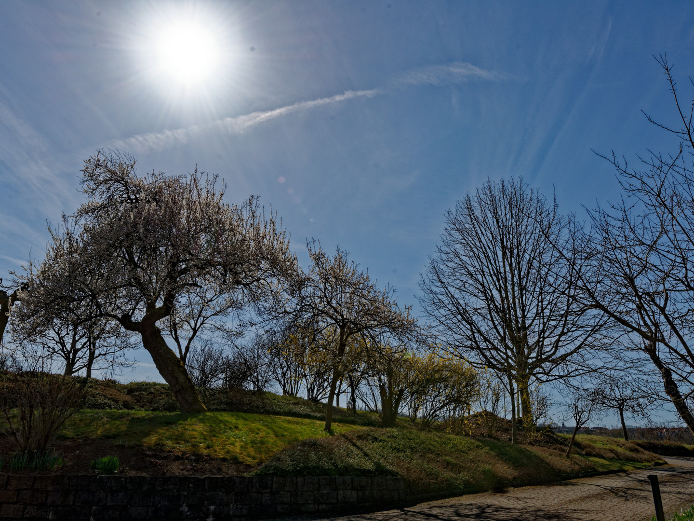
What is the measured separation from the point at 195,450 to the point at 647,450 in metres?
30.7

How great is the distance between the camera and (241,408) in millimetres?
15087

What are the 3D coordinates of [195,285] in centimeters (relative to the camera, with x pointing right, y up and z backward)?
(-501, -84, -1355)

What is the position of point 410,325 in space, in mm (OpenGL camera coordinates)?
(2245, -2311, -14738)

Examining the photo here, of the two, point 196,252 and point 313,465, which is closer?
point 313,465

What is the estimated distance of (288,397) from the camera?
19.9m

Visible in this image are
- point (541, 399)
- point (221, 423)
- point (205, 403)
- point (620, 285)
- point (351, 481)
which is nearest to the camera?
point (620, 285)

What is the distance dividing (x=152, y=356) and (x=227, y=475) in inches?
236

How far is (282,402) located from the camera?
17.9m

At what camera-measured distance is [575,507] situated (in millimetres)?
9248

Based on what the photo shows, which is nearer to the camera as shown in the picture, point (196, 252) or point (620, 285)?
point (620, 285)

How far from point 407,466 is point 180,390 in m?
7.26

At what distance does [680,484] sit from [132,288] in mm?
18217

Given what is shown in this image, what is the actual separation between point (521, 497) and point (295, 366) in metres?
23.4

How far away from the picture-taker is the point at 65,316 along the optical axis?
1250 centimetres

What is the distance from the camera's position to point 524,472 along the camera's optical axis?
12.8m

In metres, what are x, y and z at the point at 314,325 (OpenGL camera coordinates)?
(-1.08, -2.18, -13.82)

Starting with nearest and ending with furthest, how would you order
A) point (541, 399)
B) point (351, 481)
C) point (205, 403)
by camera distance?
point (351, 481), point (205, 403), point (541, 399)

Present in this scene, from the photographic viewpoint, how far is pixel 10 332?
610 inches

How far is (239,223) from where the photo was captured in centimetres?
1556

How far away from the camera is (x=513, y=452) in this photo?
573 inches

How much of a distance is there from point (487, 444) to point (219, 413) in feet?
31.2

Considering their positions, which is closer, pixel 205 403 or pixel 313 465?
pixel 313 465
